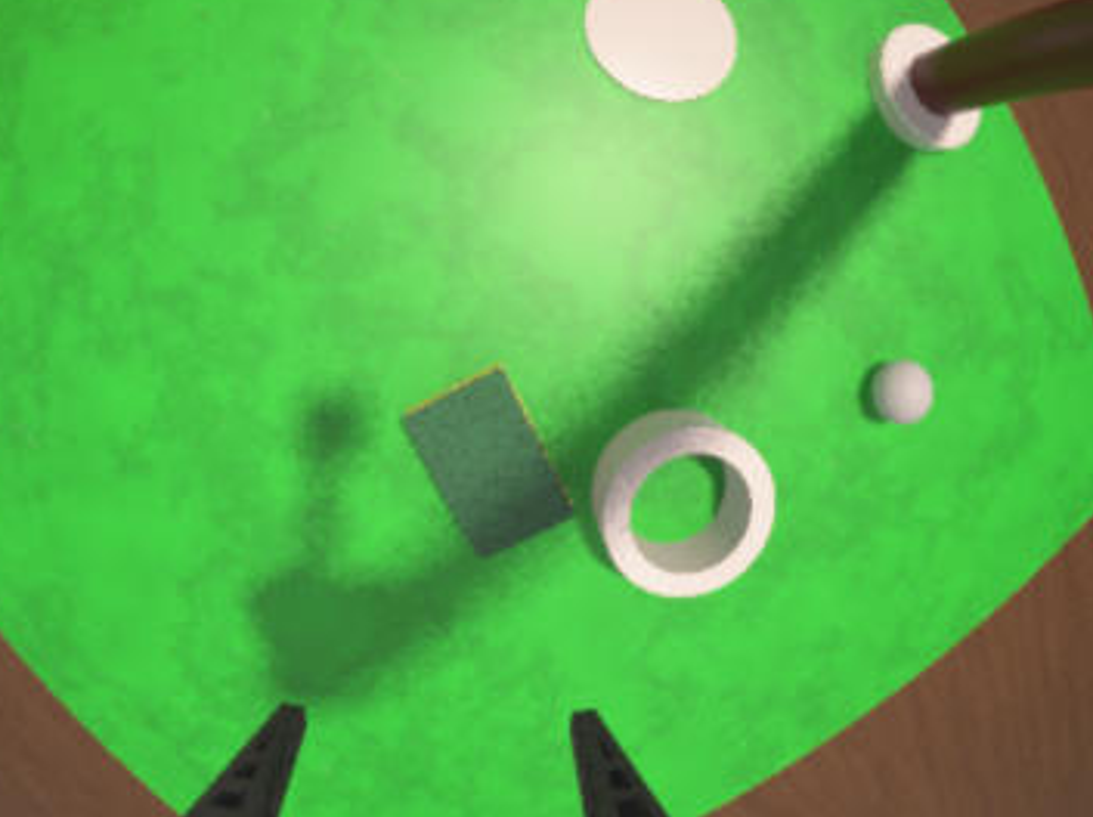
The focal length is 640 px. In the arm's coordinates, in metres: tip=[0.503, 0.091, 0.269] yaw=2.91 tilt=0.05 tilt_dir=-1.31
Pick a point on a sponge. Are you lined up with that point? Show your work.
Sponge: pixel (487, 462)
Going straight down, the gripper lands at: (467, 476)
Error right in the picture ≈ 0.011 m
Error up in the picture ≈ 0.009 m
Picture right, in the arm's axes = (cos(yaw), sin(yaw)) = (cos(2.91), sin(2.91)) = (-0.973, 0.230)
Picture up, in the arm's axes = (-sin(yaw), cos(yaw)) = (-0.230, -0.973)
Move = error right × picture right + error up × picture up = 0.011 × (-0.973, 0.230) + 0.009 × (-0.230, -0.973) = (-0.013, -0.006) m
Goal = tip + move = (0.503, 0.091) + (-0.013, -0.006) = (0.490, 0.085) m
Distance to move = √((-0.013)² + (-0.006)²) = 0.014 m
Lined up (within 0.02 m)? 0.014 < 0.02, so yes
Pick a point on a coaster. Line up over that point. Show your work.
Coaster: pixel (661, 32)
Going straight down, the gripper lands at: (467, 476)
Error right in the picture ≈ 0.115 m
Error up in the picture ≈ 0.276 m
Picture right, in the arm's axes = (cos(yaw), sin(yaw)) = (cos(2.91), sin(2.91)) = (-0.973, 0.230)
Picture up, in the arm's axes = (-sin(yaw), cos(yaw)) = (-0.230, -0.973)
Move = error right × picture right + error up × picture up = 0.115 × (-0.973, 0.230) + 0.276 × (-0.230, -0.973) = (-0.175, -0.242) m
Goal = tip + move = (0.503, 0.091) + (-0.175, -0.242) = (0.328, -0.151) m
Distance to move = √((-0.175)² + (-0.242)²) = 0.299 m
Lined up before the move (within 0.02 m)? 0.299 ≥ 0.02, so no
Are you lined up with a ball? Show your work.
Ball: pixel (902, 391)
Going straight down, the gripper lands at: (467, 476)
Error right in the picture ≈ 0.273 m
Error up in the picture ≈ 0.063 m
Picture right, in the arm's axes = (cos(yaw), sin(yaw)) = (cos(2.91), sin(2.91)) = (-0.973, 0.230)
Picture up, in the arm's axes = (-sin(yaw), cos(yaw)) = (-0.230, -0.973)
Move = error right × picture right + error up × picture up = 0.273 × (-0.973, 0.230) + 0.063 × (-0.230, -0.973) = (-0.280, 0.001) m
Goal = tip + move = (0.503, 0.091) + (-0.280, 0.001) = (0.223, 0.092) m
Distance to move = √((-0.280)² + 0.001²) = 0.280 m
Lined up (within 0.02 m)? 0.280 ≥ 0.02, so no
